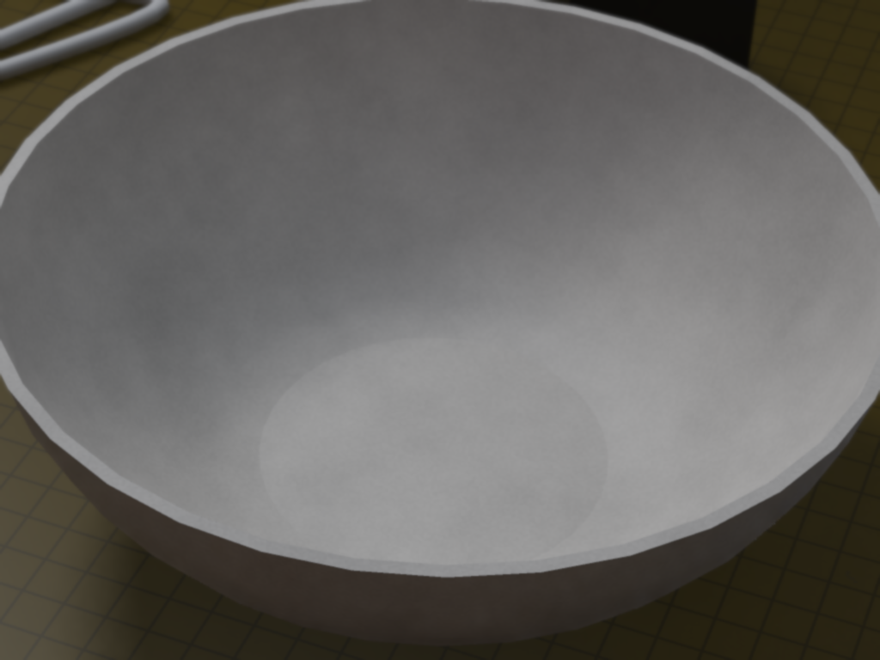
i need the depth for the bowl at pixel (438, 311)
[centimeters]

55.3 cm

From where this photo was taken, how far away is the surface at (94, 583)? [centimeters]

49.0 cm

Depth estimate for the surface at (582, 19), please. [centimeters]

54.6 cm

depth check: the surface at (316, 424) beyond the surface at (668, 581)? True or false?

true

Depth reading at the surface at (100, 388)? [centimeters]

50.1 cm

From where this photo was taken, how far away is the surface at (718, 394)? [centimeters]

51.8 cm

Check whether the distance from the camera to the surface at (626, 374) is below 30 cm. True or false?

false

